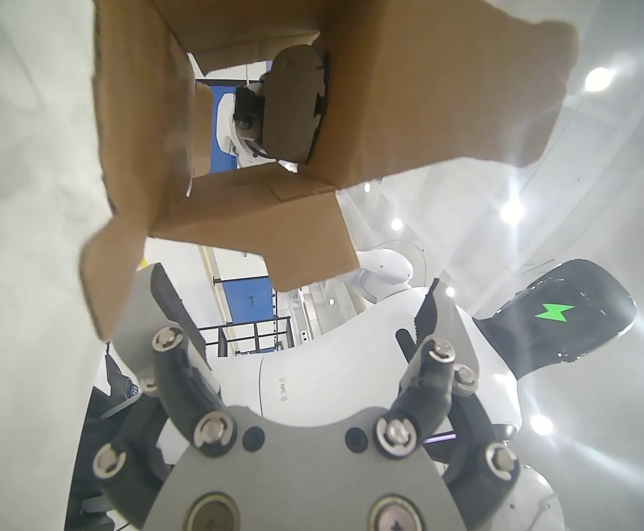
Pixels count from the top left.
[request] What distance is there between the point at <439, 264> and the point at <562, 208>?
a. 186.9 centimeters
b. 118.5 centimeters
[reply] a
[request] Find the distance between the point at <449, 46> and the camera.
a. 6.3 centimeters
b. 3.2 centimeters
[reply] a
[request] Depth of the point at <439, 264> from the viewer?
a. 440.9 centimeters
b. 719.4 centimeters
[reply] a
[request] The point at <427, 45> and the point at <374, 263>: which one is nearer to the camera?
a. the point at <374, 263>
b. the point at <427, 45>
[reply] b
